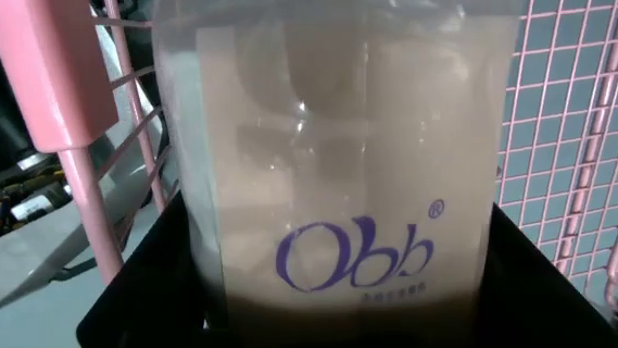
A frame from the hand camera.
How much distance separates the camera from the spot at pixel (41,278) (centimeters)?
Approx. 61.5 cm.
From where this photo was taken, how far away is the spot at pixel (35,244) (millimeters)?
Approx. 583 mm.
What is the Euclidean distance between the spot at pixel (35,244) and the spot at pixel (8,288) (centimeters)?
Approx. 10.7 cm.
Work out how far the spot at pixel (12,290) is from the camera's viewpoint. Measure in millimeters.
Approx. 606 mm.
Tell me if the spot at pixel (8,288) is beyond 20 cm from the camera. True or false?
True.
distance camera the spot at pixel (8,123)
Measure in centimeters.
Approx. 54.4 cm.
